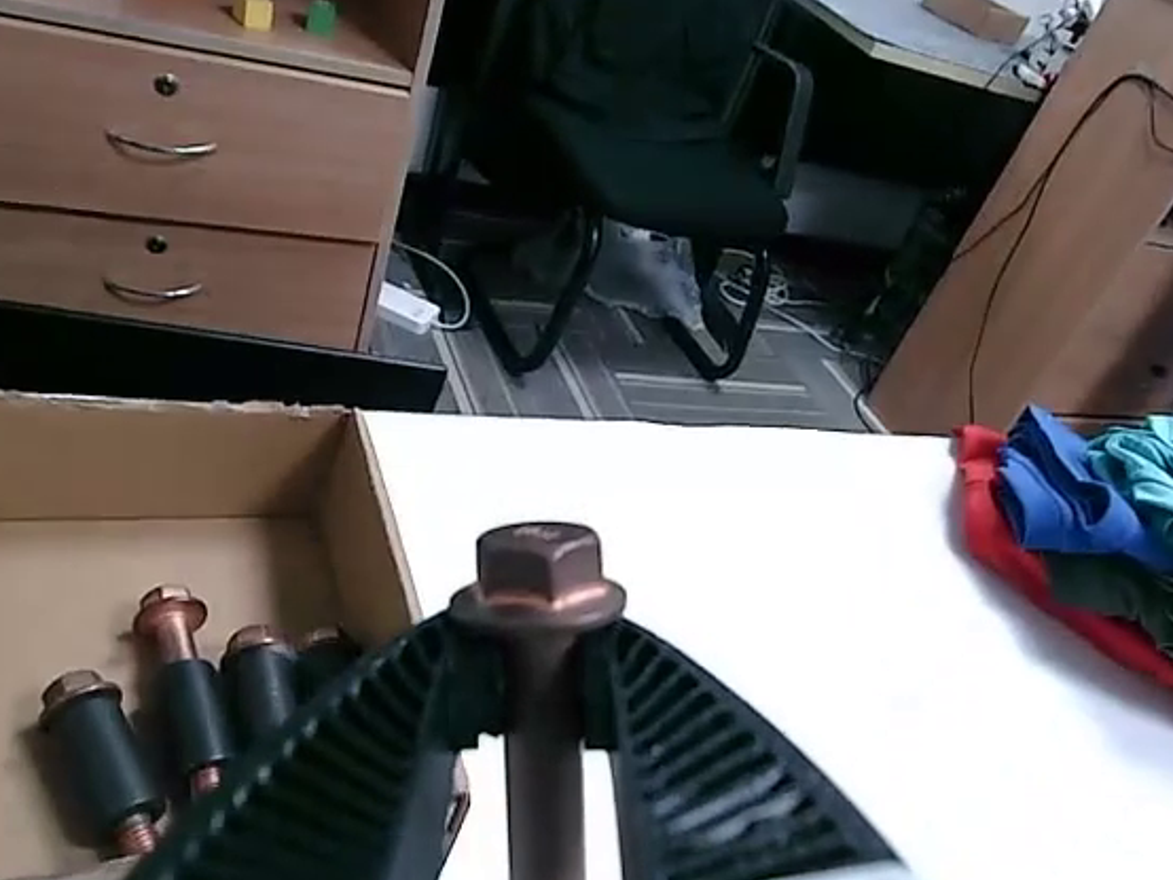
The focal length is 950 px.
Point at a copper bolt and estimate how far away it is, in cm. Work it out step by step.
Location: (172, 612)
Edges: (160, 661), (177, 587)
Size in the image = √((177 - 160)² + (661 - 587)²) = 76 px
Actual size ≈ 2.2 cm
Depth = focal length · actual size / size in the image = 950 · 2.2 / 76 = 27.5 cm
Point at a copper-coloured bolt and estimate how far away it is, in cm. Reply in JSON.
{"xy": [540, 591], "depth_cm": 12.0}
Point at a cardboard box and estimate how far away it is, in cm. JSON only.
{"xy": [953, 3], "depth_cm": 221.9}
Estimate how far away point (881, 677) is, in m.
0.383
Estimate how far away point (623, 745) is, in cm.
10.2
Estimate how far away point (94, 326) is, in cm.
89.4
